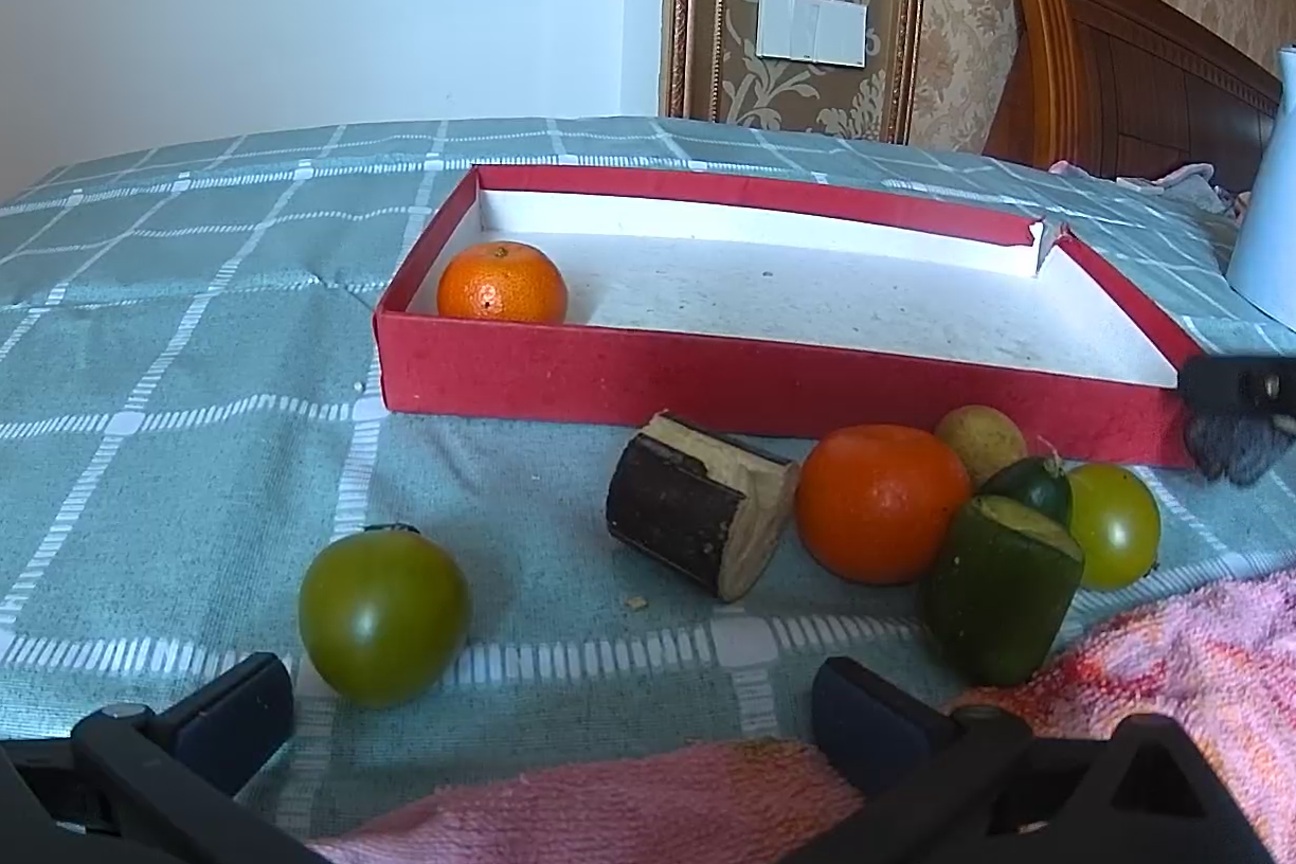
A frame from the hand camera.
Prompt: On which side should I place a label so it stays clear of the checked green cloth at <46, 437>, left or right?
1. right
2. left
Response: 1

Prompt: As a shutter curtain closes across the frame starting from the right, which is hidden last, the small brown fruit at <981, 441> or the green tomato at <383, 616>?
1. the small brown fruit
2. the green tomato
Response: 2

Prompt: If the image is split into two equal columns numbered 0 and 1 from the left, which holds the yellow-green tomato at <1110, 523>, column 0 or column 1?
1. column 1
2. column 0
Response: 1

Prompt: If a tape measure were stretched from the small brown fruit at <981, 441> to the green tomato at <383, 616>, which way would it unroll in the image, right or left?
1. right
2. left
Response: 2

